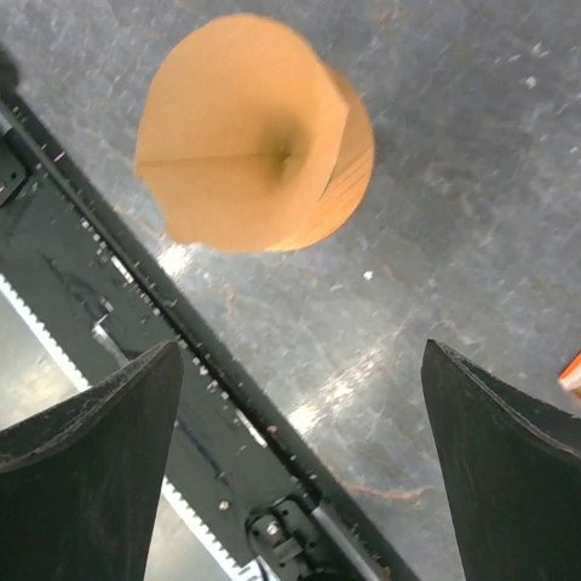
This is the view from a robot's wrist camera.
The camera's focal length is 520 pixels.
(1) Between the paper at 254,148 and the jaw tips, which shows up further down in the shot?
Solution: The jaw tips.
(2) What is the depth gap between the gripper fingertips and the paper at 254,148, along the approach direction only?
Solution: About 18.6 centimetres.
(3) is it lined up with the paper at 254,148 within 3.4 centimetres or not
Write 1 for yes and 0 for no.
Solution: 0
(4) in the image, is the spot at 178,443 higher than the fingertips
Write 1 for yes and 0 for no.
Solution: 0.
